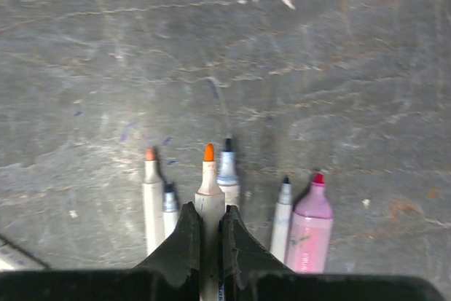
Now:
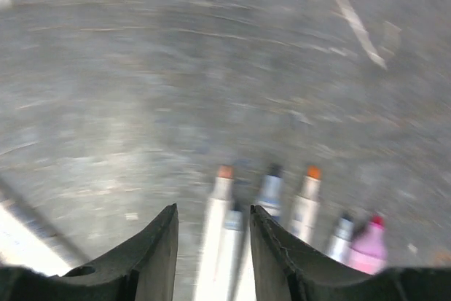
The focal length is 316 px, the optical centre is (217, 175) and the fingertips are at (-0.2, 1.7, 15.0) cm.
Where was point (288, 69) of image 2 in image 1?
[194, 32]
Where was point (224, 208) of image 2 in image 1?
[156, 191]
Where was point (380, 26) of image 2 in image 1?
out of view
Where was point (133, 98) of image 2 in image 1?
[44, 95]
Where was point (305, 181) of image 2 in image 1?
[236, 150]
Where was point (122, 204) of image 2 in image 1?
[60, 204]
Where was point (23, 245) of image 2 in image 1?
out of view
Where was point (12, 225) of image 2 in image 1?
out of view
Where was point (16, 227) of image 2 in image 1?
out of view
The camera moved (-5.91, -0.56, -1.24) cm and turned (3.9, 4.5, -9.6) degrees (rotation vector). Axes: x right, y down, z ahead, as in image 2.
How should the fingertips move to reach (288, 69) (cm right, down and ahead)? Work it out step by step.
Same point in image 1: (194, 32)
Lens distortion: small
Corrected for the turn = (194, 32) rotated by (-3.9, -4.5, 9.6) degrees = (192, 53)
Disparity in x = 192 − 288 = -96 px
Pixels from centre = 192 − 217 = -25 px
Depth = (focal length × move right − pixels from centre × move ahead) / disparity = (316 × (-5.91) − (-25) × (-1.24)) / (-96) = (-1867.56 − 31) / (-96) = -1898.56 / (-96) = 19.8 cm
Right of the camera = (x − centre x) × depth / focal length = (288 − 217) × 19.8 / 316 = 4.4 cm
Down from the camera = (y − centre y) × depth / focal length = (69 − 175) × 19.8 / 316 = -6.6 cm
From the fingertips = (right, down, depth) − fingertips = (4.4, -6.6, 19.8) − (-0.2, 1.7, 15.0) = (4.6, -8.3, 4.8) cm
Would closing now pinch that exact spot? no
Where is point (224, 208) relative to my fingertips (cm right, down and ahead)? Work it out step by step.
Same point in image 1: (156, 191)
Lens distortion: small
Corrected for the turn = (156, 191) rotated by (-3.9, -4.5, 9.6) degrees = (126, 200)
Disparity in x = 126 − 224 = -98 px
Pixels from centre = 126 − 217 = -91 px
Depth = (focal length × move right − pixels from centre × move ahead) / disparity = (316 × (-5.91) − (-91) × (-1.24)) / (-98) = (-1867.56 − 112.84) / (-98) = -1980.4 / (-98) = 20.2 cm
Right of the camera = (x − centre x) × depth / focal length = (224 − 217) × 20.2 / 316 = 0.4 cm
Down from the camera = (y − centre y) × depth / focal length = (208 − 175) × 20.2 / 316 = 2.1 cm
From the fingertips = (right, down, depth) − fingertips = (0.4, 2.1, 20.2) − (-0.2, 1.7, 15.0) = (0.6, 0.4, 5.2) cm
Would closing now pinch that exact spot? no
